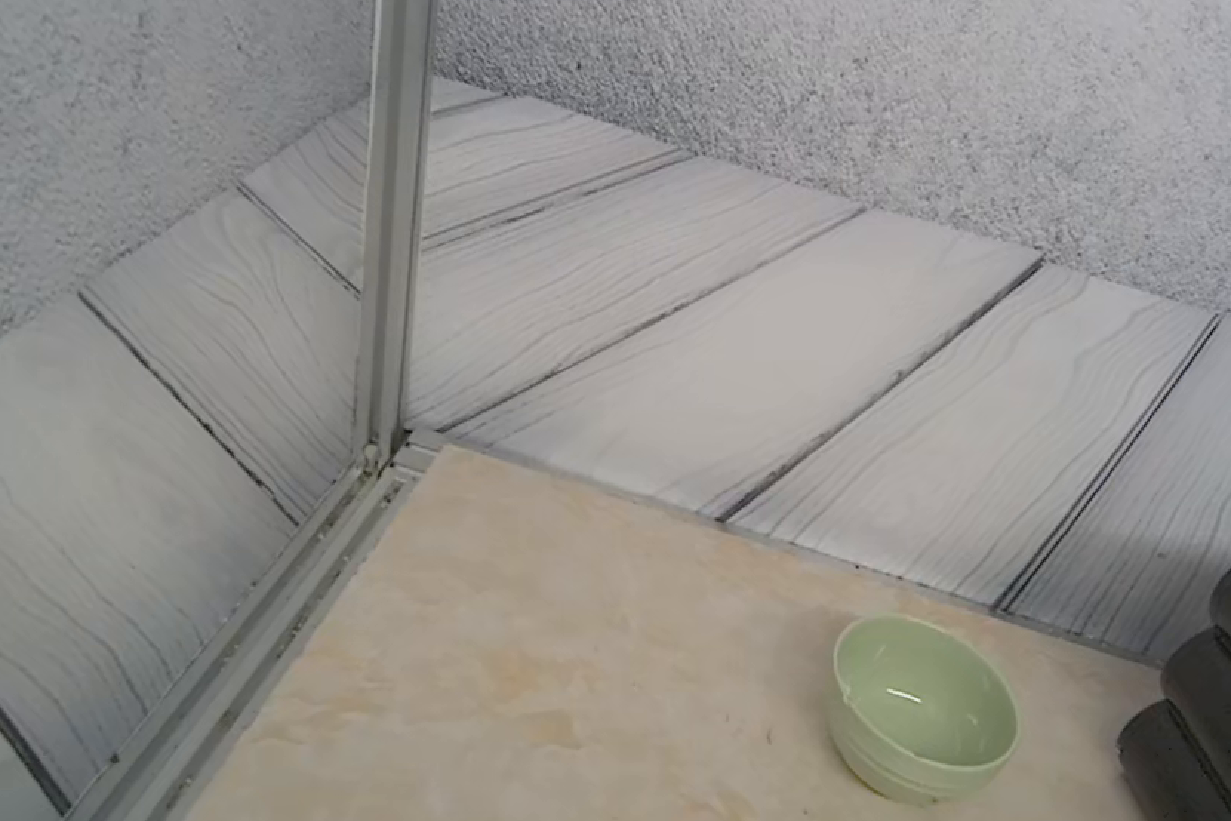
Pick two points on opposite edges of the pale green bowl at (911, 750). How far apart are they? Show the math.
Real size ≈ 10.5 cm
Opposite edges: (915, 803), (932, 626)
Apparent size = √((932 - 915)² + (803 - 626)²) = 178 px
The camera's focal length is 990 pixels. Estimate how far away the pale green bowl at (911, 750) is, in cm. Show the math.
Distance = focal length · real size / apparent size = 990 · 10.5 / 178 = 58.4 cm
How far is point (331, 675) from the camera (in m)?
0.56
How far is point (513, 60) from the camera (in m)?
0.62
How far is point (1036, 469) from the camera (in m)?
0.69
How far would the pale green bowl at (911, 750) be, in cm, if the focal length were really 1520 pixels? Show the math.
Distance = focal length · real size / apparent size = 1520 · 10.5 / 178 = 89.7 cm
